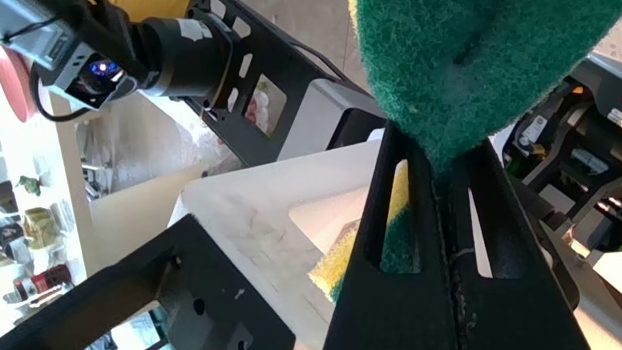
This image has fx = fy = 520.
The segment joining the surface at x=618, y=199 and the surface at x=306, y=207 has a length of 0.930 metres.
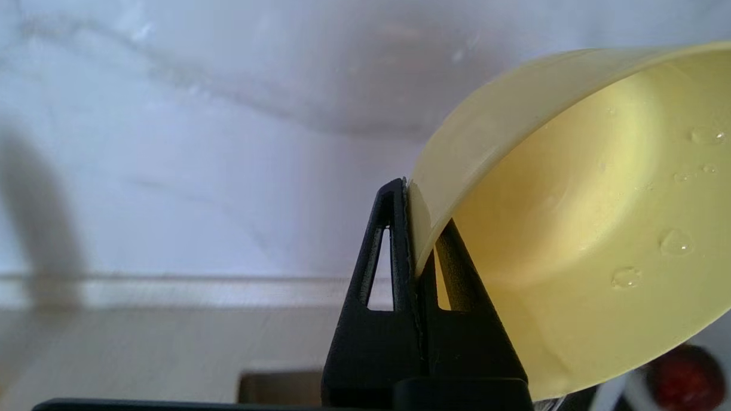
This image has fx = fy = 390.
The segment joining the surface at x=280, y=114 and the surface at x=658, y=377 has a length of 0.572 metres.
